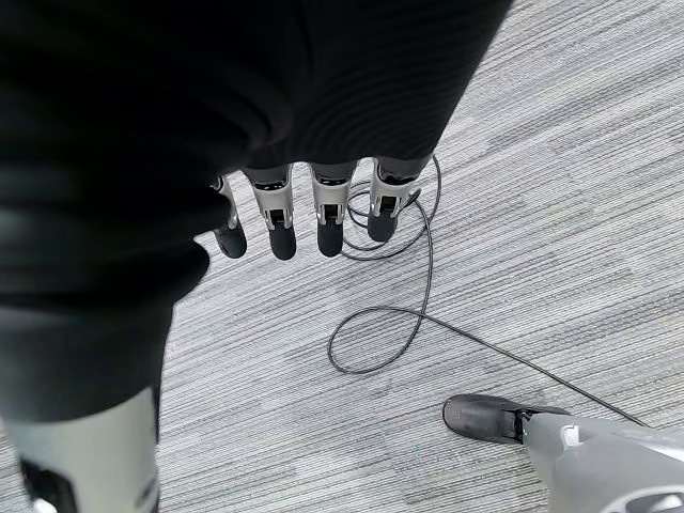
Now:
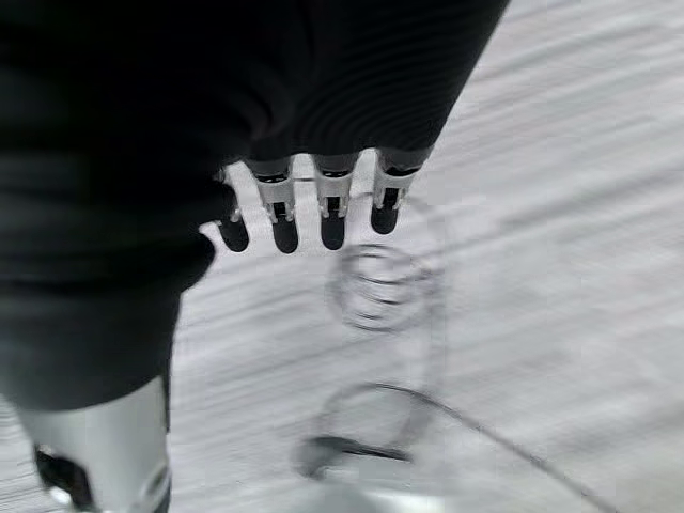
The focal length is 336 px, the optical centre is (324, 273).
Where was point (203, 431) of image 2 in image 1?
[231, 360]
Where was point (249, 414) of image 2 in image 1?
[267, 343]
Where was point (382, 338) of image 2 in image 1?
[378, 265]
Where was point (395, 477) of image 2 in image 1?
[397, 385]
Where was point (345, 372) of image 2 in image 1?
[347, 299]
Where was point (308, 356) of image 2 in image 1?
[313, 289]
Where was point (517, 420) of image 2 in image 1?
[510, 327]
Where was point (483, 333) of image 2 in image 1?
[475, 250]
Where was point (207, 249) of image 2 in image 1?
on the gripper
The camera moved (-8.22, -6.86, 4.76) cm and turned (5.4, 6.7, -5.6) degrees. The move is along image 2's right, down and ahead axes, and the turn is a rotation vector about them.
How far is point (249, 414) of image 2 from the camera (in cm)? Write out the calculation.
In image 1: (267, 343)
Lens distortion: small
Without the rotation = (267, 343) rotated by (-5.4, -6.7, 5.6) degrees = (215, 371)
Disparity in y = 371 - 414 = -43 px
Pixels from centre = 371 - 273 = 98 px
Depth = (focal length × move down - pixels from centre × move ahead) / disparity = (336 × (-6.86) - 98 × 4.76) / (-43) = (-2304.96 - 466.48) / (-43) = -2771.44 / (-43) = 64.5 cm
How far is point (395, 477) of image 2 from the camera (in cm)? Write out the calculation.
In image 1: (397, 385)
Lens distortion: small
Without the rotation = (397, 385) rotated by (-5.4, -6.7, 5.6) degrees = (346, 424)
Disparity in y = 424 - 477 = -53 px
Pixels from centre = 424 - 273 = 151 px
Depth = (focal length × move down - pixels from centre × move ahead) / disparity = (336 × (-6.86) - 151 × 4.76) / (-53) = (-2304.96 - 718.76) / (-53) = -3023.72 / (-53) = 57.1 cm
